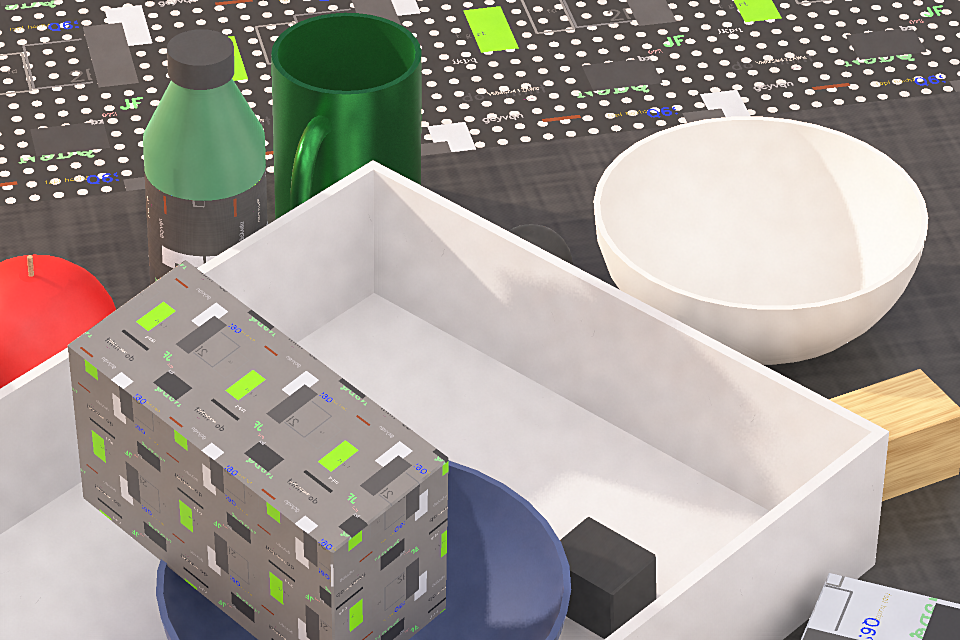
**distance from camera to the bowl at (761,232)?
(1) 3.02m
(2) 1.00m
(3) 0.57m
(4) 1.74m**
(4)

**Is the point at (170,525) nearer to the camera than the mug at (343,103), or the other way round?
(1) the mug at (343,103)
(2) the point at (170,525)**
(2)

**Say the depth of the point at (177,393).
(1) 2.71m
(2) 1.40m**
(2)

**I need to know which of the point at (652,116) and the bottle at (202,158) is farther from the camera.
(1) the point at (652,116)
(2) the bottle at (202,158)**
(1)

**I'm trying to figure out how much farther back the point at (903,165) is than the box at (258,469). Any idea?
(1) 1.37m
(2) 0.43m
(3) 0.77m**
(2)

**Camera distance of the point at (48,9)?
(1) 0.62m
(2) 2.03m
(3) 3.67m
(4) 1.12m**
(3)

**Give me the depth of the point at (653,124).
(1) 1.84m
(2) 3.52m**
(2)

